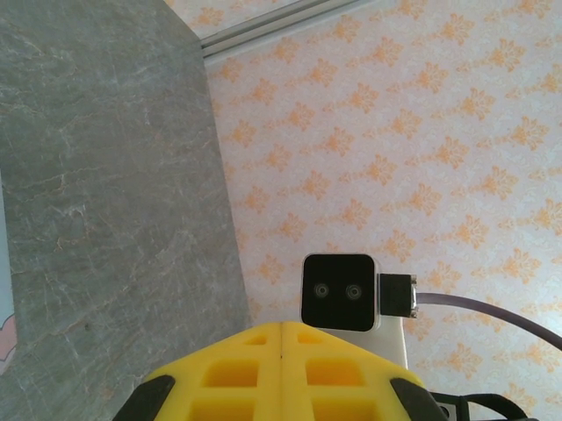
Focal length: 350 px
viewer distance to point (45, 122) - 30 centimetres.
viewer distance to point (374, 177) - 64 centimetres.
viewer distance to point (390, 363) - 7 centimetres.
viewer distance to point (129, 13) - 46 centimetres.
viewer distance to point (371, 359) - 7 centimetres.
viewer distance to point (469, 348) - 59 centimetres.
